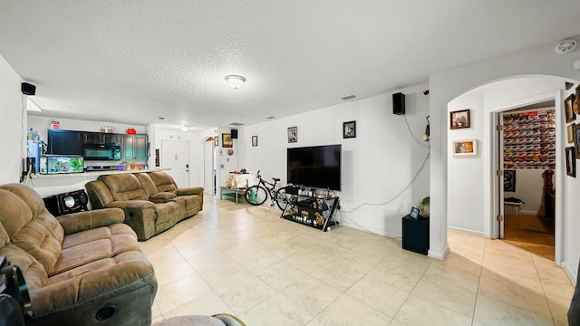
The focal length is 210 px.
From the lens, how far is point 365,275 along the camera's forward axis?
230cm

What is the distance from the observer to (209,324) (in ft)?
2.42

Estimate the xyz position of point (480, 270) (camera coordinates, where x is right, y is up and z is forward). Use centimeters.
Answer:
(215, -121, 239)

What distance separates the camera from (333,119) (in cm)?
424

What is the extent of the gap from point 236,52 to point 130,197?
354cm

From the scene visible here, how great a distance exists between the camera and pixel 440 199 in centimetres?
265

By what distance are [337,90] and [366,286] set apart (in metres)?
2.66

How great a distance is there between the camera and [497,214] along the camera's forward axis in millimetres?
3311

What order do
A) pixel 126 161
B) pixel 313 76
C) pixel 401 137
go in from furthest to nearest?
1. pixel 126 161
2. pixel 401 137
3. pixel 313 76

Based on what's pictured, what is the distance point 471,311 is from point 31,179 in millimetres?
5053

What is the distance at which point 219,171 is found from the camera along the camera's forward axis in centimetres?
663

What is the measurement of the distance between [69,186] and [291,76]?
3.57 meters

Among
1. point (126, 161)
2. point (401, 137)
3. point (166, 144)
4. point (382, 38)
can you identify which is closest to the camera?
point (382, 38)

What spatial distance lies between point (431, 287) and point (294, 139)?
3.64m

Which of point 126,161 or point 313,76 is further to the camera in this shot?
point 126,161

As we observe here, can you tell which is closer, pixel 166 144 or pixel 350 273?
pixel 350 273

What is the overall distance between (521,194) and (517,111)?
6.02ft

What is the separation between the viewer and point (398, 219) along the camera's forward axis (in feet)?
11.0

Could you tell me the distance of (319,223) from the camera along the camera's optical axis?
3.92 metres

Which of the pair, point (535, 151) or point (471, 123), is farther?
point (535, 151)

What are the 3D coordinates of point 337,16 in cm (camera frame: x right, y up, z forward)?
(36, 112, 162)

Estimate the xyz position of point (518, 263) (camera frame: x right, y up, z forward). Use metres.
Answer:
(2.74, -1.20, 2.53)

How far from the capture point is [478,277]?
2246 mm
